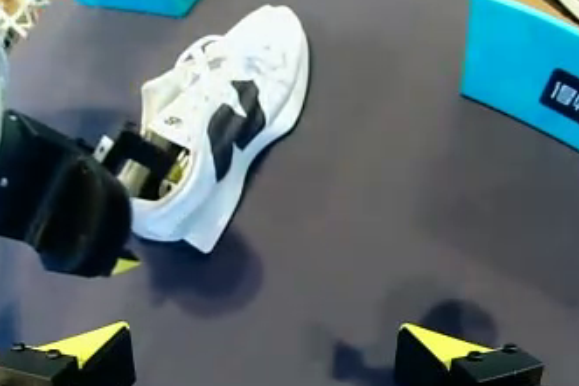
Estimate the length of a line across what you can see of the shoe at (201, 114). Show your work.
Real size ≈ 12.7 cm
Endpoints: (151, 81), (259, 152)
Size in the image = √((259 - 151)² + (152 - 81)²) = 129 px
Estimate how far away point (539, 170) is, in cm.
27.5
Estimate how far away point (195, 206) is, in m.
0.33
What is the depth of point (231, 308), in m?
0.35
